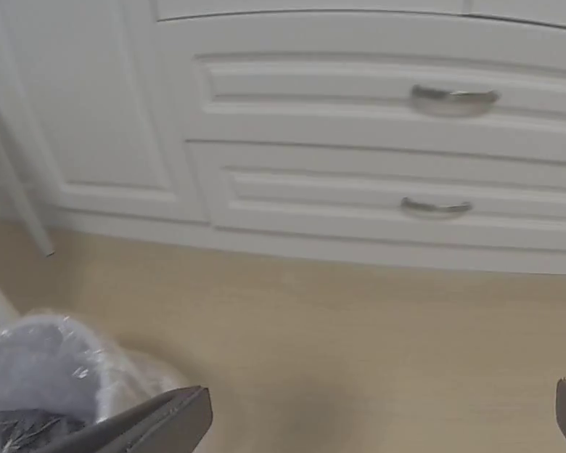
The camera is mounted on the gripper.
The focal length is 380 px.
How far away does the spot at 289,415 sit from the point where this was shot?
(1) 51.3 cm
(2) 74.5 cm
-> 1
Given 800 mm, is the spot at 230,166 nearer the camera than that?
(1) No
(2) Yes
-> 2
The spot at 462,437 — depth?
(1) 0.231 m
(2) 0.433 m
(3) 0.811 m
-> 2
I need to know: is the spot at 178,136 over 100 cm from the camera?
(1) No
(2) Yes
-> 1
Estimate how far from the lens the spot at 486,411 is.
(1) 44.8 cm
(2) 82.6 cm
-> 1
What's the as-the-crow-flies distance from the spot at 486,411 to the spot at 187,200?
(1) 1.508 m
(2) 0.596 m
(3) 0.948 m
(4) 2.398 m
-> 2
